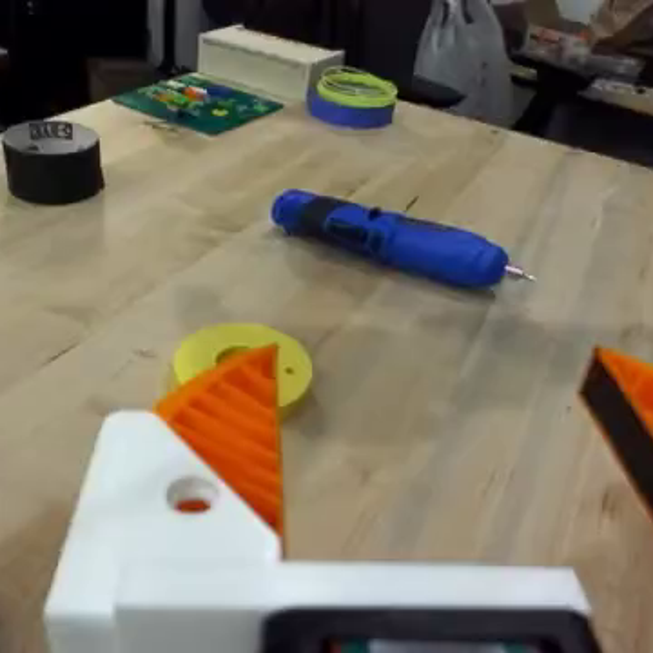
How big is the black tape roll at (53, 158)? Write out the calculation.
Actual span ≈ 8.1 cm
Opposite edges: (6, 162), (100, 162)
Apparent span = 100 − 6 = 94 px
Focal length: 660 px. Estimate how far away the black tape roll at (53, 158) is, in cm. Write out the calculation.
Distance from the camera = focal length × actual span ÷ apparent span = 660 × 8.1 ÷ 94 = 56.9 cm
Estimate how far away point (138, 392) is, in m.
0.415
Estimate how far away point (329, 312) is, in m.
0.511
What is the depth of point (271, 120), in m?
0.853
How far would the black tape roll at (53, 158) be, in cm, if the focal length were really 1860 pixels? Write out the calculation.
Distance from the camera = focal length × actual span ÷ apparent span = 1860 × 8.1 ÷ 94 = 160.3 cm
